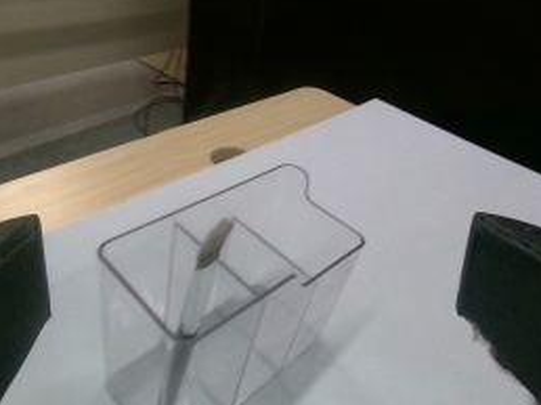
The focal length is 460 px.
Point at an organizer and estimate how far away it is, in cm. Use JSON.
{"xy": [181, 376], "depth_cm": 17.3}
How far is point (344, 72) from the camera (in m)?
1.230
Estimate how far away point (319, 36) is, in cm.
125.7
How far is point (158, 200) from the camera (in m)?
0.379
